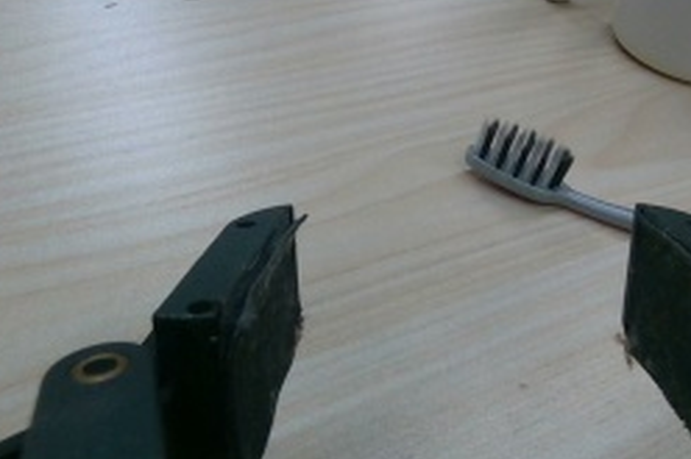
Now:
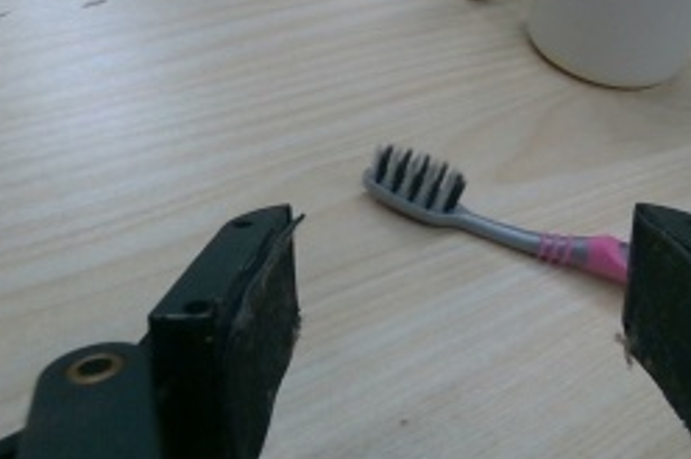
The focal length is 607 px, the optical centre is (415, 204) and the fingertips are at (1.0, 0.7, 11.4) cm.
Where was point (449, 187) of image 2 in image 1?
[555, 164]
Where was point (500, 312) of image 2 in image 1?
[611, 287]
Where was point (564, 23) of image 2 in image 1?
[656, 20]
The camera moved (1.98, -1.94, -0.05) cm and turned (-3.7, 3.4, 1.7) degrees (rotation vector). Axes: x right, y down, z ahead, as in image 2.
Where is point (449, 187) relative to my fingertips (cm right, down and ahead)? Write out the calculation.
Same point in image 1: (555, 164)
Lens distortion: small
Corrected for the turn = (555, 164) rotated by (3.7, -3.4, -1.7) degrees = (516, 122)
Parallax in x = 516 - 449 = 67 px
Pixels from centre = 516 - 415 = 101 px
Depth = (focal length * move right - pixels from centre * move ahead) / parallax = (607 * 1.98 - 101 * (-0.05)) / 67 = (1201.86 - (-5.05)) / 67 = 1206.91 / 67 = 18.0 cm
Right of the camera = (x - centre x) * depth / focal length = (449 - 415) * 18.0 / 607 = 1.0 cm
Down from the camera = (y - centre y) * depth / focal length = (187 - 204) * 18.0 / 607 = -0.5 cm
From the fingertips = (right, down, depth) - fingertips = (1.0, -0.5, 18.0) - (1.0, 0.7, 11.4) = (0.0, -1.2, 6.6) cm
If I closed now, would that point be between the fingertips? no
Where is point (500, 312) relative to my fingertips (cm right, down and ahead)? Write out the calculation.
Same point in image 1: (611, 287)
Lens distortion: small
Corrected for the turn = (611, 287) rotated by (3.7, -3.4, -1.7) degrees = (573, 241)
Parallax in x = 573 - 500 = 73 px
Pixels from centre = 573 - 415 = 158 px
Depth = (focal length * move right - pixels from centre * move ahead) / parallax = (607 * 1.98 - 158 * (-0.05)) / 73 = (1201.86 - (-7.9)) / 73 = 1209.76 / 73 = 16.6 cm
Right of the camera = (x - centre x) * depth / focal length = (500 - 415) * 16.6 / 607 = 2.3 cm
Down from the camera = (y - centre y) * depth / focal length = (312 - 204) * 16.6 / 607 = 3.0 cm
From the fingertips = (right, down, depth) - fingertips = (2.3, 3.0, 16.6) - (1.0, 0.7, 11.4) = (1.3, 2.3, 5.2) cm
If I closed now, would that point be between the fingertips? no
